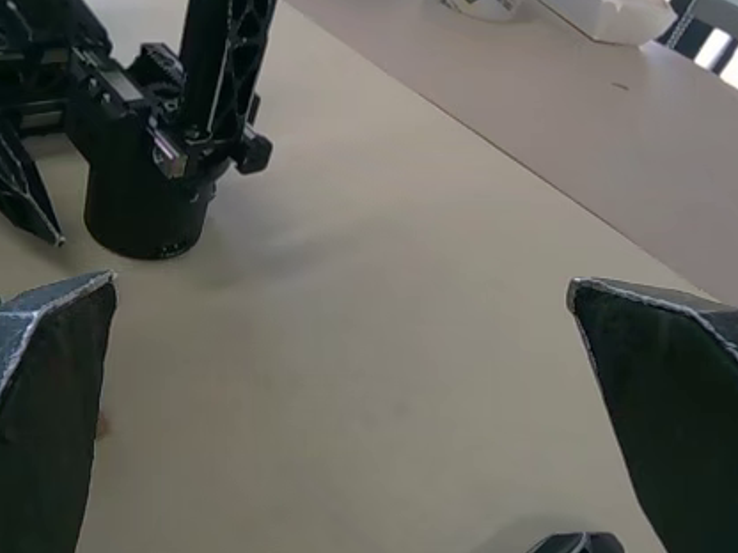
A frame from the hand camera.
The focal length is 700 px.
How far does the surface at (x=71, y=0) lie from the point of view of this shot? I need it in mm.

Roughly 258 millimeters from the viewpoint.

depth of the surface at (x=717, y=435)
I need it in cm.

8 centimeters.

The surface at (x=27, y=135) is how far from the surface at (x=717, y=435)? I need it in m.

Roughly 0.28 meters.

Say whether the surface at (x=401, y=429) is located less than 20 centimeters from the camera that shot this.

Nope.

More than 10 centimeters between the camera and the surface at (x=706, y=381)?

Nope.

